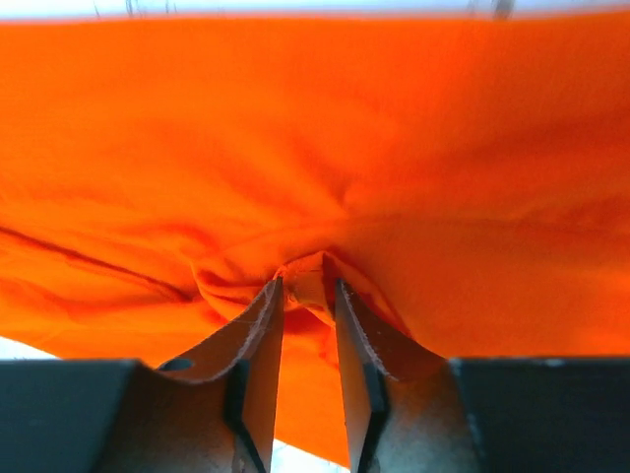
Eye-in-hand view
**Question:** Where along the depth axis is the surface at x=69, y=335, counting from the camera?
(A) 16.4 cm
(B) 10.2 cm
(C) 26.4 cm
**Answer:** C

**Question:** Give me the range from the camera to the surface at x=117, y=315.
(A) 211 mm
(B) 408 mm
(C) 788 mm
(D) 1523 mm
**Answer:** A

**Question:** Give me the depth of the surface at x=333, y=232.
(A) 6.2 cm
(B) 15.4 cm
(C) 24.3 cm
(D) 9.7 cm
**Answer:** B

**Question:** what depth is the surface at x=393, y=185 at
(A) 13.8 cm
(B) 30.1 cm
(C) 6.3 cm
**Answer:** A

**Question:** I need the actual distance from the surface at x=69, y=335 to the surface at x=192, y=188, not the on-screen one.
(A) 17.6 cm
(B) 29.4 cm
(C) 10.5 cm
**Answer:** A

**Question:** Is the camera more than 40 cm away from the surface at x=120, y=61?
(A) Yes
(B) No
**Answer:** B

